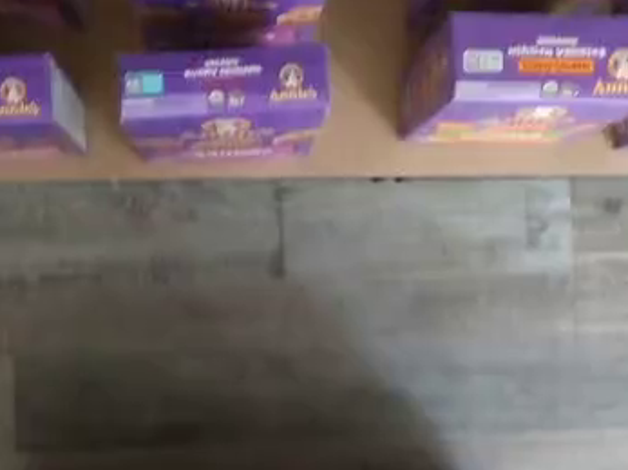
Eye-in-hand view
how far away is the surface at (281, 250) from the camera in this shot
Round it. 0.99 meters.
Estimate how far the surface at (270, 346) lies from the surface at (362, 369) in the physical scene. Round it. 0.09 meters.
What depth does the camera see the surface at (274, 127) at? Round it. 0.77 meters.
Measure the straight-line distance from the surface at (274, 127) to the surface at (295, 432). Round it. 0.33 meters.
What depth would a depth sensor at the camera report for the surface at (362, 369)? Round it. 0.99 meters.
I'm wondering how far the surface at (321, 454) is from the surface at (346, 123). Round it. 0.30 meters.
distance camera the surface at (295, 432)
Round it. 0.98 meters.
